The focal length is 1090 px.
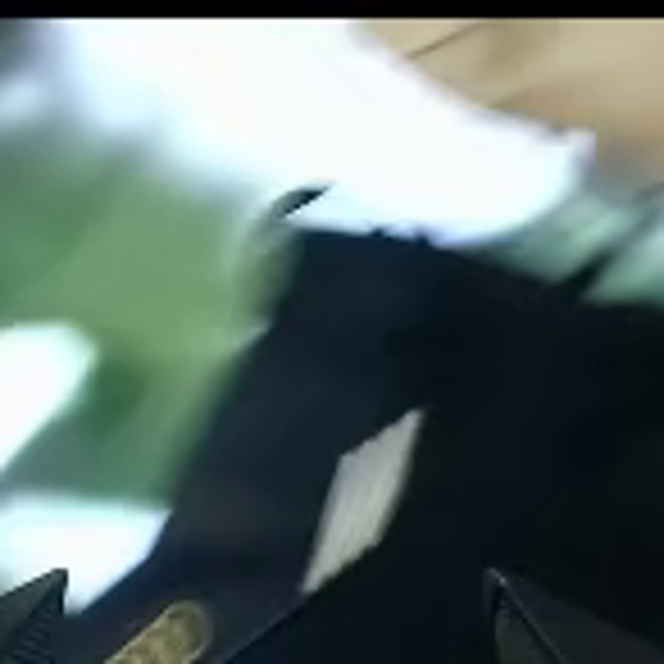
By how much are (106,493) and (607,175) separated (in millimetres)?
199

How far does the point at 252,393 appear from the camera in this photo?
36.9cm

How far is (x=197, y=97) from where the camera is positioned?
1.293 feet

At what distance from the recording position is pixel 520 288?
37.0cm

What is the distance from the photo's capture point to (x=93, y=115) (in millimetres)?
396

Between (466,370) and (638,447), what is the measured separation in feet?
0.196

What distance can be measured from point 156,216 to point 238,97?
51mm

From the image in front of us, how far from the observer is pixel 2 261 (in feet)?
1.270

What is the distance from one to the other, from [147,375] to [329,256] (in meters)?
0.075

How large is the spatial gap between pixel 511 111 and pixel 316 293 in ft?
0.298

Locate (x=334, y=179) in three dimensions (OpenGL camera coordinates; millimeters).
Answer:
(1, 52, -383)

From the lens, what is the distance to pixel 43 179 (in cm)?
39.2

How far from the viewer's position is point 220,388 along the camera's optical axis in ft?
1.216

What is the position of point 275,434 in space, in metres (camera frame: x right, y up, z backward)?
(-0.019, -0.034, -0.363)

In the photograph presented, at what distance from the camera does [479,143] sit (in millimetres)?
382

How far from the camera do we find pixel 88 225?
38.7cm

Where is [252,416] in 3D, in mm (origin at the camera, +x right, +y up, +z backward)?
(-27, -28, -367)

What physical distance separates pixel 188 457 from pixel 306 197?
98 millimetres
